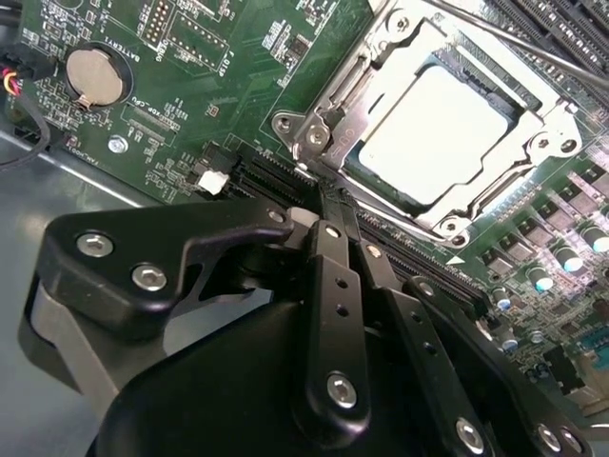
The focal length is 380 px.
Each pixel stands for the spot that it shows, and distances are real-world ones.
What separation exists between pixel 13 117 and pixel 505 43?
0.604 feet

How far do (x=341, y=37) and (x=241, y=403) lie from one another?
4.58 inches

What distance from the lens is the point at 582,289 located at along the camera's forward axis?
18.3 cm

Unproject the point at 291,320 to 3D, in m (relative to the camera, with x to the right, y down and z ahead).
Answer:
(-0.002, 0.021, 0.083)

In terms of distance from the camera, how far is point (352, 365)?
69 mm

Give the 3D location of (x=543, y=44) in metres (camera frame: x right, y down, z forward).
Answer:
(0.079, -0.060, 0.123)

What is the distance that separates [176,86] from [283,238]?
76mm

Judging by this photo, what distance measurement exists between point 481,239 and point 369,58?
0.10 meters

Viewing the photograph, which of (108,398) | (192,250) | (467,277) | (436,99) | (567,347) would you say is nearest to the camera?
(108,398)

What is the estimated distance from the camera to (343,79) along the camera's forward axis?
0.427 ft

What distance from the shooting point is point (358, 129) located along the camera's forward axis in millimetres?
137

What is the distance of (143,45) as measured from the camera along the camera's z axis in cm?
13.3

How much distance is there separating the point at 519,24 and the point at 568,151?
0.05 m

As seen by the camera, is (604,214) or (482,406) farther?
(604,214)

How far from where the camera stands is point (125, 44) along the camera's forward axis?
0.13 m

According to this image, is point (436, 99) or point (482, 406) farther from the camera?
point (436, 99)

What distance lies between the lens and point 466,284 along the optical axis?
18.4 cm

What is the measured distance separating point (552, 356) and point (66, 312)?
23.7 centimetres

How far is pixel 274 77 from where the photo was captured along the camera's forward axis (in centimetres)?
13.6

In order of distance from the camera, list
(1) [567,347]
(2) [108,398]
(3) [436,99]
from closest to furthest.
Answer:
1. (2) [108,398]
2. (3) [436,99]
3. (1) [567,347]

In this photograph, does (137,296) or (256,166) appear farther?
(256,166)

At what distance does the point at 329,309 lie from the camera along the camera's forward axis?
0.08 metres

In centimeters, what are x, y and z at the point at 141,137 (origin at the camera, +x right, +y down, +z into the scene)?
(-6.5, -3.6, 15.2)
